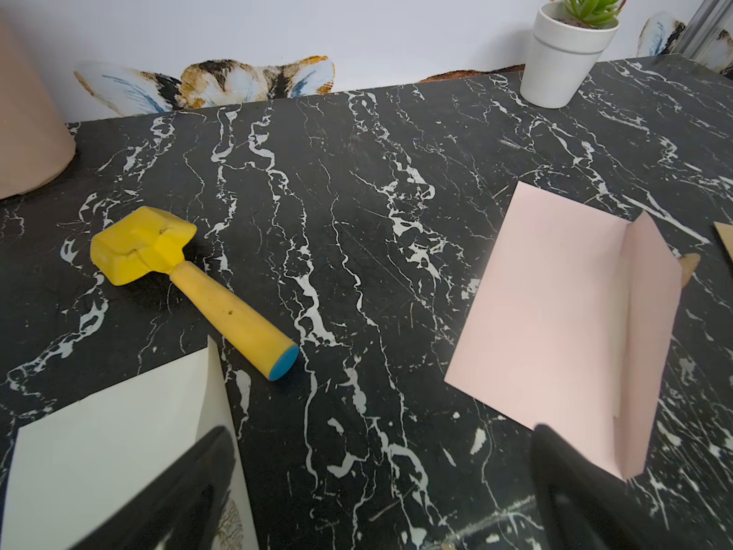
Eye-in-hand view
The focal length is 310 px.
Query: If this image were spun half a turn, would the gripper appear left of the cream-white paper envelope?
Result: yes
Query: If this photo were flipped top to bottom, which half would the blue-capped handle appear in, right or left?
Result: left
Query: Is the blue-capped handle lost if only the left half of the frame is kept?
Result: no
